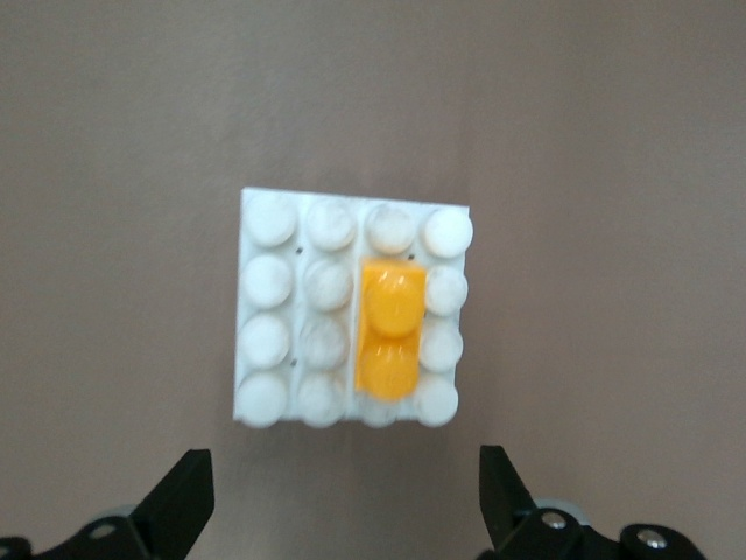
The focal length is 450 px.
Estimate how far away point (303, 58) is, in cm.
24.7
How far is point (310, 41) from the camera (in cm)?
24.7
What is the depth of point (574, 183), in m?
0.280
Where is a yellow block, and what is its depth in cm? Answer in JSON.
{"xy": [391, 329], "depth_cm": 20.7}
